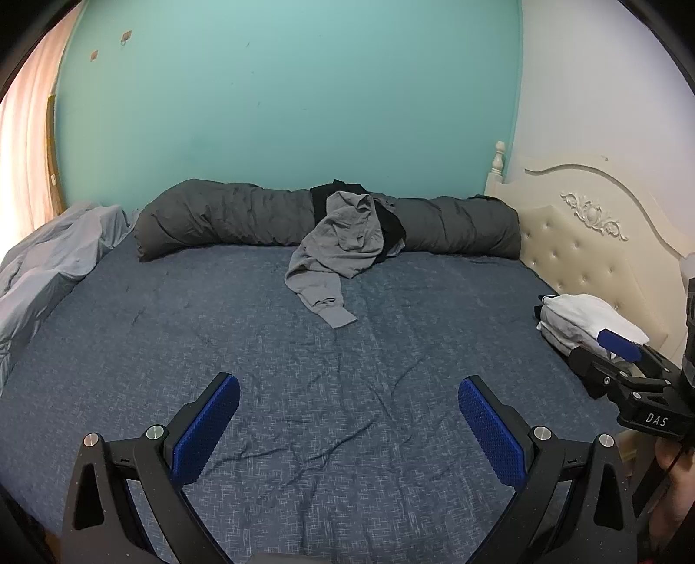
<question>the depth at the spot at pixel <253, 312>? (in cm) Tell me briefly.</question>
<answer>The estimated depth of the spot at pixel <253, 312> from the camera is 69.1 centimetres.</answer>
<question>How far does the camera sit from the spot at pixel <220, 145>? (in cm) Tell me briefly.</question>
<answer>From the lens, the spot at pixel <220, 145> is about 106.7 centimetres away.</answer>
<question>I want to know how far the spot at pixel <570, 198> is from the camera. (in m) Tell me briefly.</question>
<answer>The spot at pixel <570, 198> sits 0.790 metres from the camera.</answer>
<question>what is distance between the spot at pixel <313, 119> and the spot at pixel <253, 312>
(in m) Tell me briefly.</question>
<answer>Between the spot at pixel <313, 119> and the spot at pixel <253, 312>, the distance is 0.970 metres.</answer>
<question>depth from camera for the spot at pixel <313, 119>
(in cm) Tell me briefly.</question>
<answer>The spot at pixel <313, 119> sits 107.7 centimetres from the camera.</answer>
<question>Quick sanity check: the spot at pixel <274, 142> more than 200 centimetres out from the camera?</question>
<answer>no</answer>
